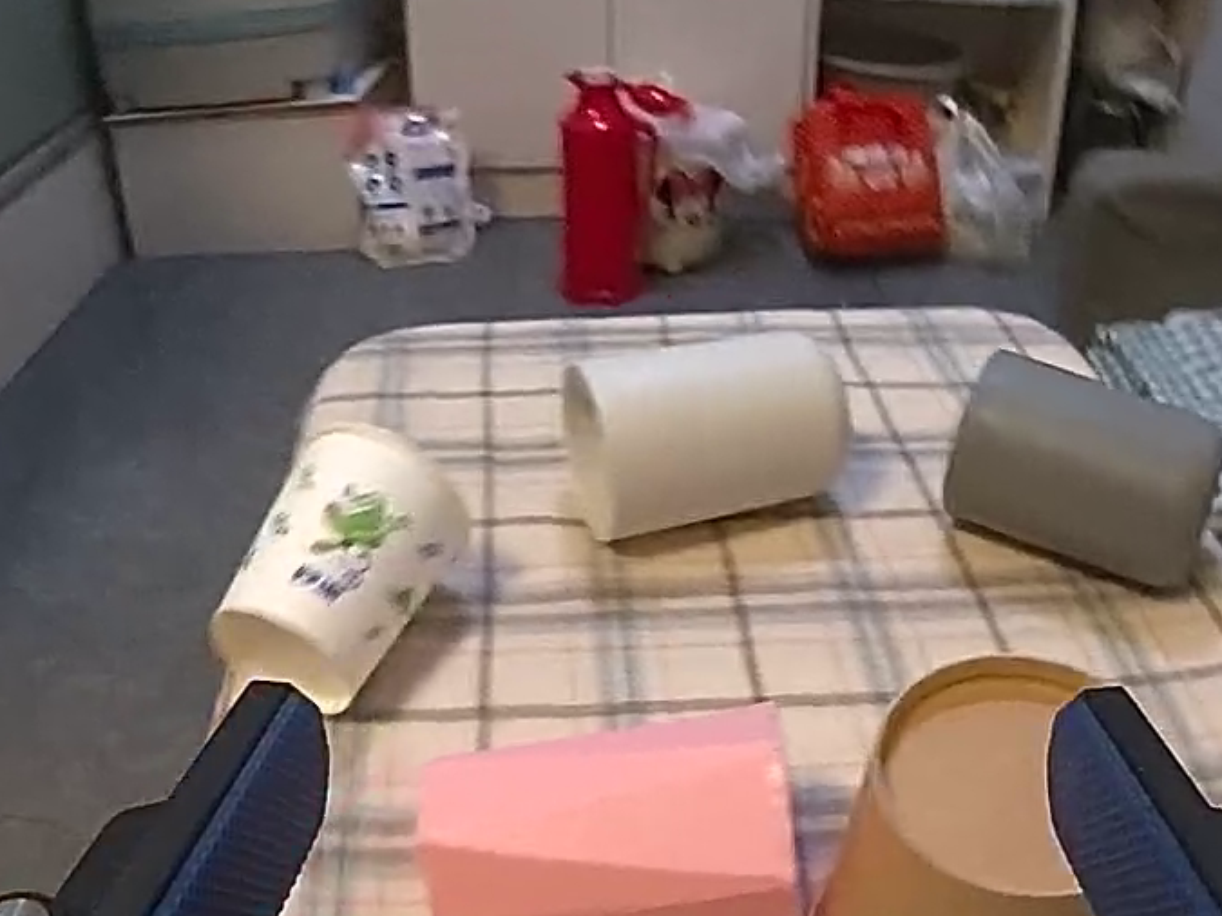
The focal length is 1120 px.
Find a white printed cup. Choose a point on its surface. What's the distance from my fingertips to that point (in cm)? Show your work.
Where the fingertips would meet: pixel (683, 696), depth ≈ 13.1 cm
White printed cup: pixel (339, 571), depth ≈ 34.6 cm
Ahead = object depth - fingertip depth = 34.6 - 13.1 = 21.5 cm
Right of the fingertips ≈ -11.2 cm
Down from the fingertips ≈ 1.9 cm
Total distance = √(ahead² + right² + down²) = √(21.5² + (-11.2)² + 1.9²) = 24.3 cm
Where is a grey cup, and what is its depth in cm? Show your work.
Pixel: (1090, 471)
Opposite edges: (1058, 558), (1117, 387)
Apparent size = √((1117 - 1058)² + (558 - 387)²) = 181 px
True size ≈ 7.1 cm
Depth = focal length · true size / apparent size = 1120 · 7.1 / 181 = 43.9 cm
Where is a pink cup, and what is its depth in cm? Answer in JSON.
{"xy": [620, 851], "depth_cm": 26.2}
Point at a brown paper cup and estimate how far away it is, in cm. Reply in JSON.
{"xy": [964, 906], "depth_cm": 21.8}
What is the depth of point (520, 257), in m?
1.900
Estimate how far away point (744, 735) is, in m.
0.279
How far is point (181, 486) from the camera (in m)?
1.328
